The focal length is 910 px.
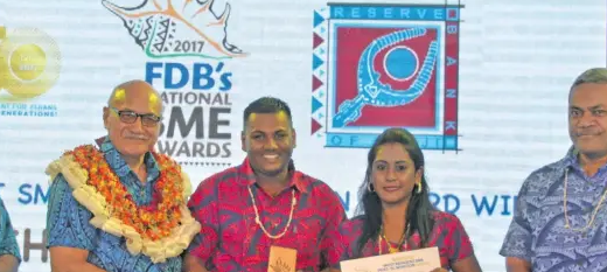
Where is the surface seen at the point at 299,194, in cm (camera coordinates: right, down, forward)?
(-2, 25, 394)

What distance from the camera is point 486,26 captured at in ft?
16.8

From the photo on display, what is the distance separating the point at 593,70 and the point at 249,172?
1.47 m

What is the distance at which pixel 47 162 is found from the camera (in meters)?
5.07

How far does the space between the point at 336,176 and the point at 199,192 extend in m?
1.30

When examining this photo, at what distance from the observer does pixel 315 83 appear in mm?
5080

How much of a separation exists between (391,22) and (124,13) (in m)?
1.51

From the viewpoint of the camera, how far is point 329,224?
12.9 feet

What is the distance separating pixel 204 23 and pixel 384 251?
2.04 metres

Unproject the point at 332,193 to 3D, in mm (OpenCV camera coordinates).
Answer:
(127, 255, 4049)

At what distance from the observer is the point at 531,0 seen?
511 centimetres

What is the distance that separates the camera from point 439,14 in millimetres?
5100

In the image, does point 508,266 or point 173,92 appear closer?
point 508,266

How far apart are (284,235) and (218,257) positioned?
0.97 feet

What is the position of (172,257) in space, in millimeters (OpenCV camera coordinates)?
(-520, 481, 3572)

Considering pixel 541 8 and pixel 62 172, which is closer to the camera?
pixel 62 172

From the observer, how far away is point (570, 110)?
3613 millimetres

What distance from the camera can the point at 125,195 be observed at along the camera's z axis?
3.52m

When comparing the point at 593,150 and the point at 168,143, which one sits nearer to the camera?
the point at 593,150

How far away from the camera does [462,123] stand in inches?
200

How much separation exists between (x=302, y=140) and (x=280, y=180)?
117 centimetres
